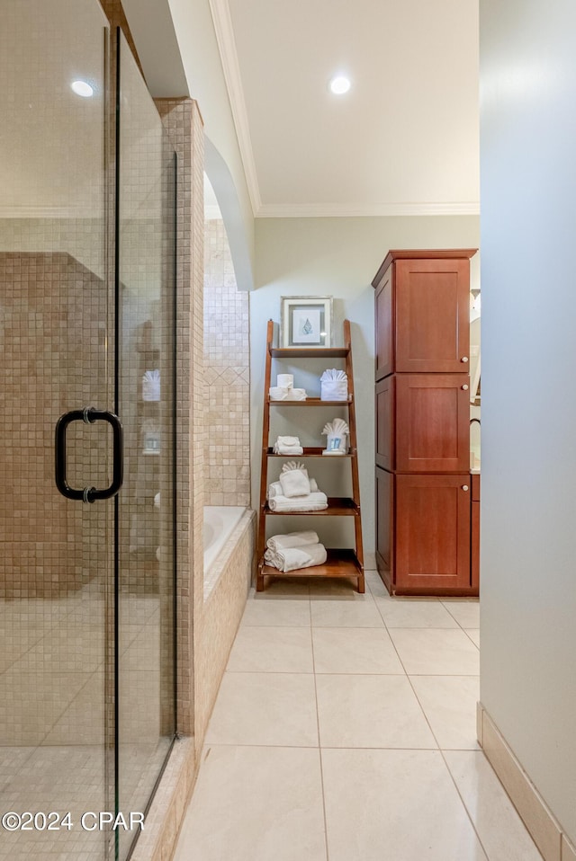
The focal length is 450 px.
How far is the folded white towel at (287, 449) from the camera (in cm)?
294.9
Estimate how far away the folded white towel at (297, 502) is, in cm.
283.8
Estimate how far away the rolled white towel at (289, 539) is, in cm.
289.5
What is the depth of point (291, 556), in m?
2.809
